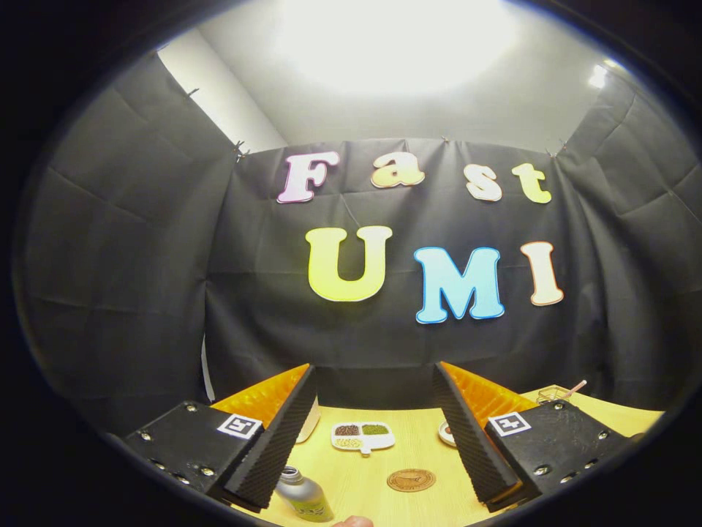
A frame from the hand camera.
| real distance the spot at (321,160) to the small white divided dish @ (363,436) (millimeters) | 1250 |
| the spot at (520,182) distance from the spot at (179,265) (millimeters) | 1597 |
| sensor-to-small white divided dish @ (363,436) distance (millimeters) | 442 |
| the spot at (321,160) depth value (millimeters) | 1075 |
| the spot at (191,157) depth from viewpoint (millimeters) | 798 |
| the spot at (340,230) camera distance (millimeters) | 899 |
